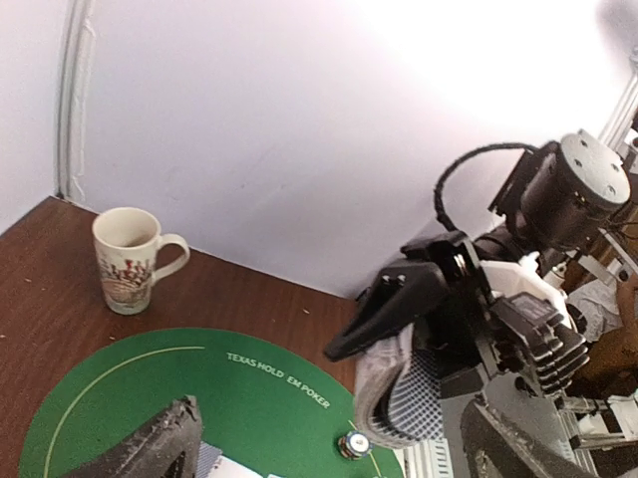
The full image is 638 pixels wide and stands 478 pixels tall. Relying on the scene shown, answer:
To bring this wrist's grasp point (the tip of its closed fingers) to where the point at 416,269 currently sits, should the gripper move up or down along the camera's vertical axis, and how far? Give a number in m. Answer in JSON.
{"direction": "up", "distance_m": 0.041}

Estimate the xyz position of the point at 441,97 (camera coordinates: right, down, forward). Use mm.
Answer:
(188, -255, 502)

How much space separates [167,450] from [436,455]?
19.53 inches

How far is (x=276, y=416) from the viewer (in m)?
0.41

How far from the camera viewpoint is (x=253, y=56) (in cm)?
47.2

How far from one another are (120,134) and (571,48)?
0.87 meters

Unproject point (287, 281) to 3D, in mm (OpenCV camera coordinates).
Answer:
(-79, 62, 644)

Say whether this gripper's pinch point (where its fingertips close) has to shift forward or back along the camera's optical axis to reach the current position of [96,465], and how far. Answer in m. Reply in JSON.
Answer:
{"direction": "back", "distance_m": 0.043}

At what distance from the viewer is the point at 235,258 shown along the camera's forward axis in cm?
68.6

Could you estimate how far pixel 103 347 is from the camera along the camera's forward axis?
1.234 ft

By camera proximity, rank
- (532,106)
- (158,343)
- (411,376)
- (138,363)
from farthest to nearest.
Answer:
(532,106), (158,343), (138,363), (411,376)

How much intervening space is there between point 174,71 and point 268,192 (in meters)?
0.28

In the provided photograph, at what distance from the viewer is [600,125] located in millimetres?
497

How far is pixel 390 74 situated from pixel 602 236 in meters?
0.59

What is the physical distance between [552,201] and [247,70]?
0.49 m

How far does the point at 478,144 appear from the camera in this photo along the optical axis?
544 millimetres

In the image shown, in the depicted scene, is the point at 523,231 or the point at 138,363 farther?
the point at 138,363

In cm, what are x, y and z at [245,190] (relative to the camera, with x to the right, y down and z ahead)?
(-15.4, -10.9, 60.5)

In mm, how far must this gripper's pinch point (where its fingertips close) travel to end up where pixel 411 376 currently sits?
88

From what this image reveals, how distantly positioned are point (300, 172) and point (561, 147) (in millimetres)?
470

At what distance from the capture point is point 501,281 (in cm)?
17.2

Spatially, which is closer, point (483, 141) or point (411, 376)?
point (411, 376)

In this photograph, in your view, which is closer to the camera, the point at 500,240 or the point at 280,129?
the point at 500,240

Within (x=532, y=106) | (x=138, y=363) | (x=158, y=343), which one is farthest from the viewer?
(x=532, y=106)

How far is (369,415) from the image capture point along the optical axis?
0.462ft

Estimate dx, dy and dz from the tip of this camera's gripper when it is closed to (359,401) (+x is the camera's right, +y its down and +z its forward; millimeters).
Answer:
(13, 18, 50)

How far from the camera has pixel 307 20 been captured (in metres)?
0.44
